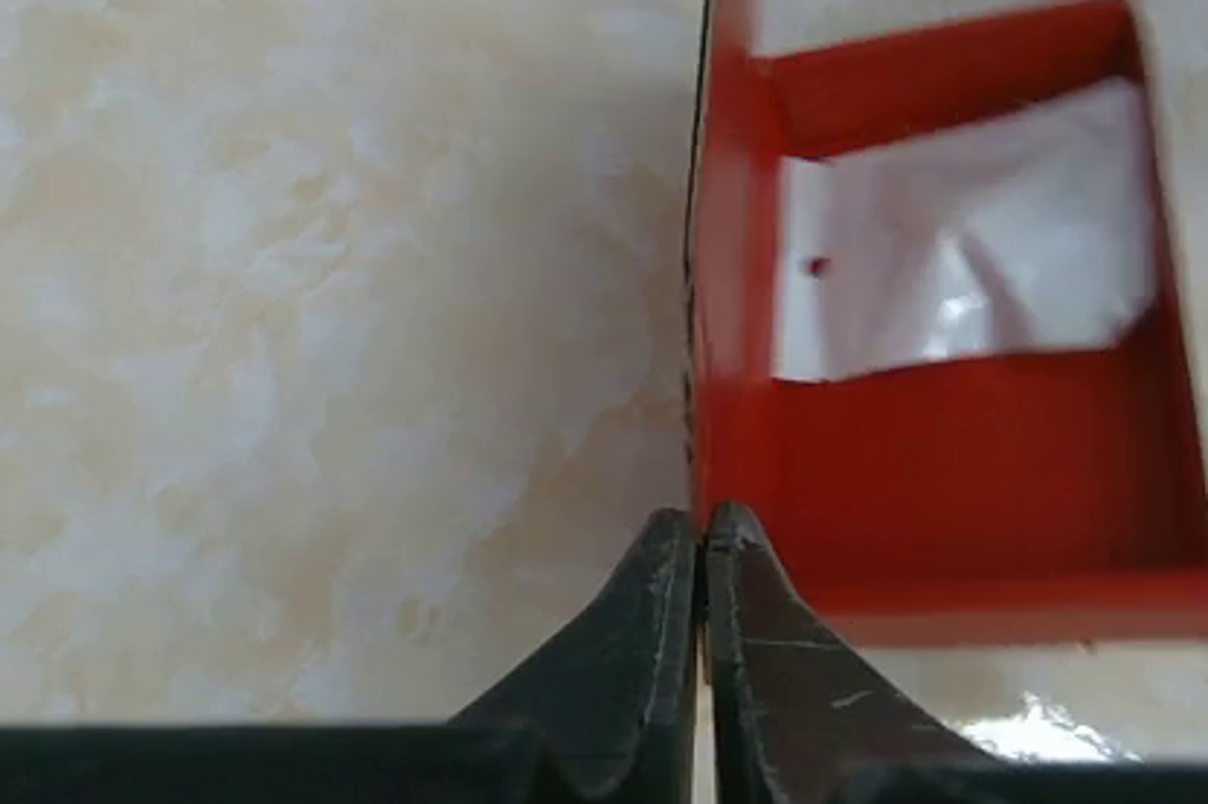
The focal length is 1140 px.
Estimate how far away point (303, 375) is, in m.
0.235
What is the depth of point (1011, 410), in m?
0.225
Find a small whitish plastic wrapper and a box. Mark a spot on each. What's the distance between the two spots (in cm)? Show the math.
Small whitish plastic wrapper: at (991, 236), depth ≈ 23.6 cm
Box: at (1006, 497), depth ≈ 21.7 cm
Gap in the image plane ≈ 5.3 cm
Depth gap = 23.6 - 21.7 = 1.9 cm
Distance = sqrt(gap in the image plane^2 + depth gap^2) = sqrt(5.3^2 + 1.9^2) = 5.6 cm
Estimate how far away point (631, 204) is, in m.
0.262
